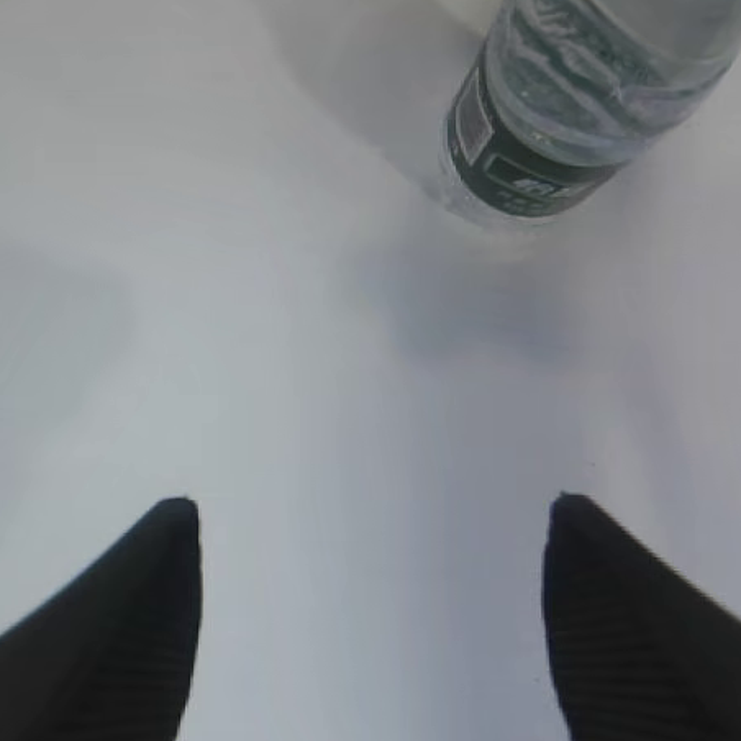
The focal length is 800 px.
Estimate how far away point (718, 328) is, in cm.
30.1
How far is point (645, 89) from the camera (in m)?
0.188
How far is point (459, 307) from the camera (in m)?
0.292
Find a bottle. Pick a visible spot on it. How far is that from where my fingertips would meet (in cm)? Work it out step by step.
Where the fingertips would meet: pixel (374, 554), depth ≈ 12.0 cm
Bottle: pixel (594, 64), depth ≈ 18.7 cm
Forward = object depth - fingertip depth = 18.7 - 12.0 = 6.7 cm
Right of the fingertips ≈ 5.2 cm
Down from the fingertips ≈ -9.6 cm
Straight-line distance = sqrt(forward^2 + right^2 + down^2) = sqrt(6.7^2 + 5.2^2 + (-9.6)^2) = 12.8 cm
